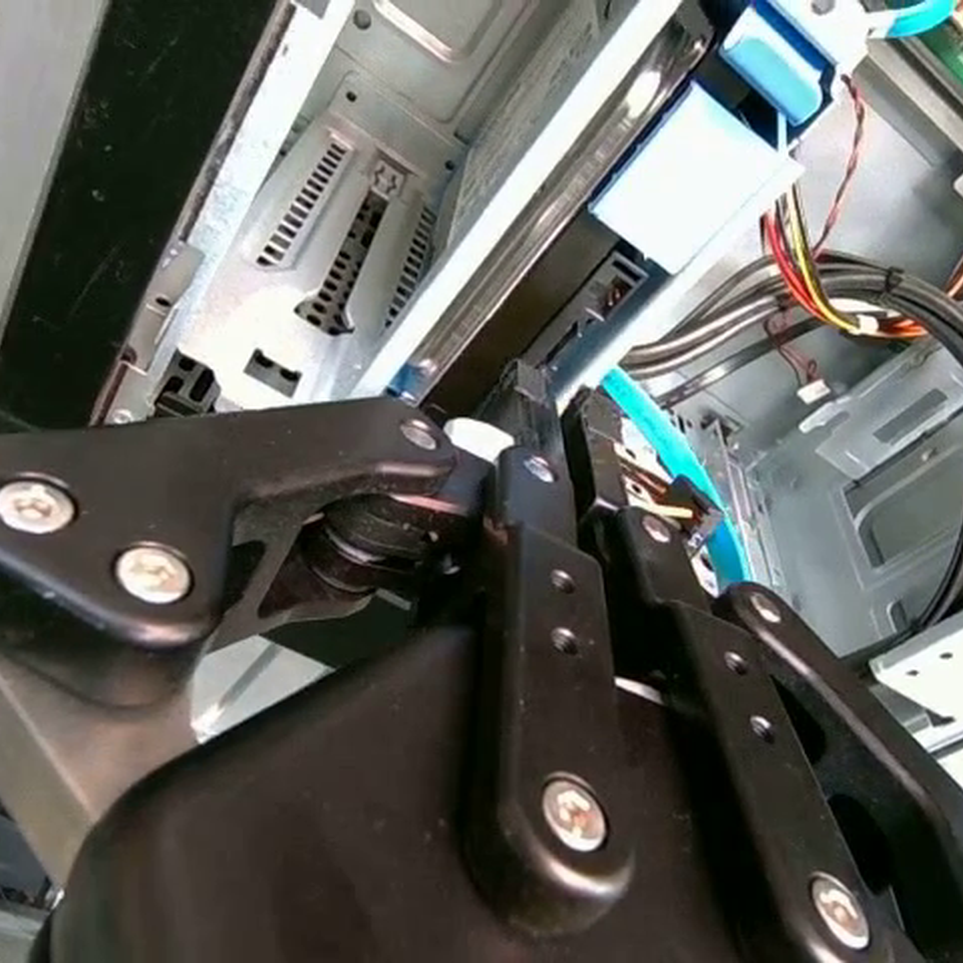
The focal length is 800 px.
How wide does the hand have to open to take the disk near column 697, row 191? 2.6 cm
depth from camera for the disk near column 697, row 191 13.5 cm
